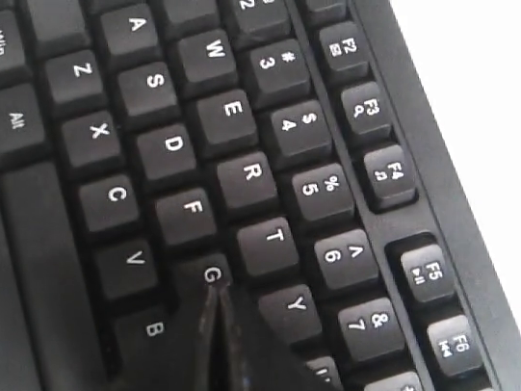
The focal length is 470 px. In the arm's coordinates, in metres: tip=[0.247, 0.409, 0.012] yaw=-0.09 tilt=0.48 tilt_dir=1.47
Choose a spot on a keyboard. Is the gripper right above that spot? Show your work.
Keyboard: pixel (174, 144)
Spot straight below the gripper: (217, 342)
Error right in the picture ≈ -0.013 m
Error up in the picture ≈ 0.053 m
Picture right, in the arm's axes = (cos(yaw), sin(yaw)) = (cos(-0.09), sin(-0.09)) = (0.996, -0.090)
Picture up, in the arm's axes = (-sin(yaw), cos(yaw)) = (0.090, 0.996)
Move = error right · picture right + error up · picture up = -0.013 · (0.996, -0.090) + 0.053 · (0.090, 0.996) = (-0.008, 0.054) m
New position = tip + move = (0.247, 0.409) + (-0.008, 0.054) = (0.239, 0.463) m
Length of the move = √((-0.008)² + 0.054²) = 0.055 m
Lined up (within 0.02 m)? 0.055 ≥ 0.02, so no
